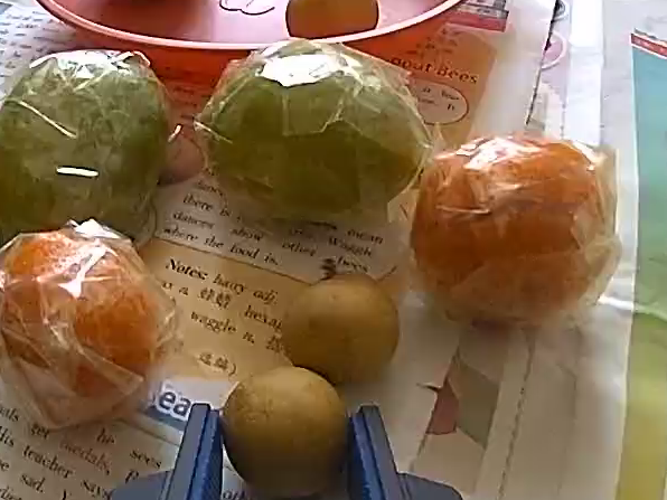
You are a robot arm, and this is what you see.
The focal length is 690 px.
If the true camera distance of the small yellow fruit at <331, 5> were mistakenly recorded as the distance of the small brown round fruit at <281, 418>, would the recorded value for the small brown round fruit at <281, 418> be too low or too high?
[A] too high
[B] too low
A
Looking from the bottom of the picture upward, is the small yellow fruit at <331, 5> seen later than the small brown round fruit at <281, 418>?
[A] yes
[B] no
A
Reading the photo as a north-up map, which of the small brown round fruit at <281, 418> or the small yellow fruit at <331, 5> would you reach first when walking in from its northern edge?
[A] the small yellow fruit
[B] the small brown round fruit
A
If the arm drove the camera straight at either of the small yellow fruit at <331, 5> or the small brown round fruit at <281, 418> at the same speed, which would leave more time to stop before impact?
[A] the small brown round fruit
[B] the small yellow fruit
B
